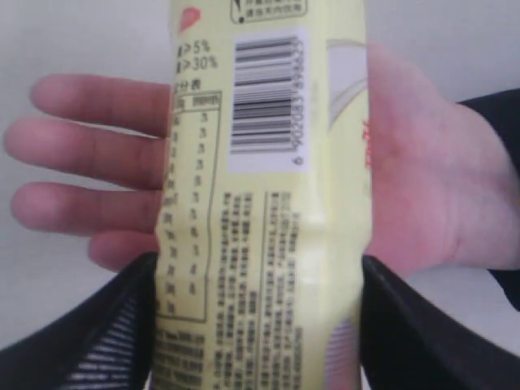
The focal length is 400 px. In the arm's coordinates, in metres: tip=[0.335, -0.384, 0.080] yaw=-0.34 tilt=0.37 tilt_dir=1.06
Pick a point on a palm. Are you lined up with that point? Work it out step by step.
Palm: at (422, 187)
Where the gripper would land: (263, 283)
Error right in the image ≈ 0.057 m
Error up in the image ≈ 0.028 m
Image right, in the arm's axes = (cos(yaw), sin(yaw)) = (cos(-0.34), sin(-0.34)) = (0.943, -0.333)
Image up, in the arm's axes = (-sin(yaw), cos(yaw)) = (0.333, 0.943)
Move = error right × image right + error up × image up = 0.057 × (0.943, -0.333) + 0.028 × (0.333, 0.943) = (0.063, 0.007) m
Target = tip + move = (0.335, -0.384) + (0.063, 0.007) = (0.398, -0.377) m
Length of the move = √(0.063² + 0.007²) = 0.063 m
Lined up (within 0.02 m)? 0.063 ≥ 0.02, so no
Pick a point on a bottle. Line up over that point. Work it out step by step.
Bottle: at (268, 204)
Where the gripper would land: (263, 283)
Error right in the image ≈ -0.002 m
Error up in the image ≈ 0.026 m
Image right, in the arm's axes = (cos(yaw), sin(yaw)) = (cos(-0.34), sin(-0.34)) = (0.943, -0.333)
Image up, in the arm's axes = (-sin(yaw), cos(yaw)) = (0.333, 0.943)
Move = error right × image right + error up × image up = -0.002 × (0.943, -0.333) + 0.026 × (0.333, 0.943) = (0.007, 0.025) m
Target = tip + move = (0.335, -0.384) + (0.007, 0.025) = (0.342, -0.359) m
Length of the move = √(0.007² + 0.025²) = 0.026 m
Lined up before the move (within 0.02 m)? 0.026 ≥ 0.02, so no
